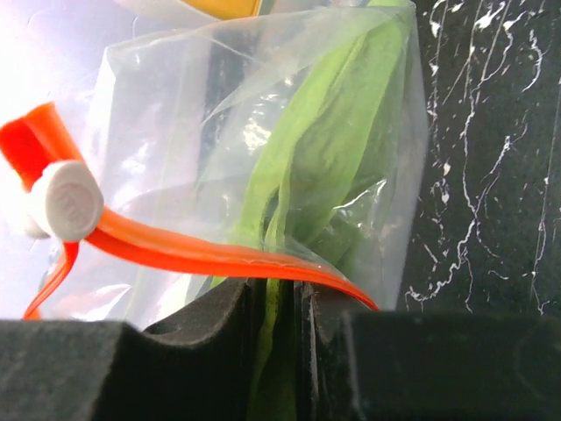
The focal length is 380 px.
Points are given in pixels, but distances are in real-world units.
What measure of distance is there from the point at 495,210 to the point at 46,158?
10.37 inches

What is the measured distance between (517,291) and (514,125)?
0.110m

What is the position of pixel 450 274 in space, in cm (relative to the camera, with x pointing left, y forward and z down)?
(-12.7, 27.4, 4.8)

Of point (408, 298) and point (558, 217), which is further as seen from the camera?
point (408, 298)

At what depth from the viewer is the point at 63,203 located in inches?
2.73

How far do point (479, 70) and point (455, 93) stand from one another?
2.2 centimetres

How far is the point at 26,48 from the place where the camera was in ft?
1.670

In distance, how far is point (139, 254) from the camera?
0.086 meters

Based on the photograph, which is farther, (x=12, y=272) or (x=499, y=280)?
(x=12, y=272)

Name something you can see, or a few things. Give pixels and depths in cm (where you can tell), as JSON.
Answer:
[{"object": "white slider", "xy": [60, 203], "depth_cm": 6.9}, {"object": "bag", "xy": [175, 149]}]

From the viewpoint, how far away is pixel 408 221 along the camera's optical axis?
30.4cm

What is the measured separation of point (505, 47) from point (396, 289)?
0.196 m

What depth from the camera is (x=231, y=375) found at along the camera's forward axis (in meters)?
0.067

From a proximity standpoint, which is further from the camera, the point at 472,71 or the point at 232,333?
the point at 472,71

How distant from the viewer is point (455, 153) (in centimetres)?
27.8

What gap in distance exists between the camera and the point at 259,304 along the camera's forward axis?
0.362ft

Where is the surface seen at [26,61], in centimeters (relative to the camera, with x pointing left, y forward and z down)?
(32.9, 51.0, -19.3)

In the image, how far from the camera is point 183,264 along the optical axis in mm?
89
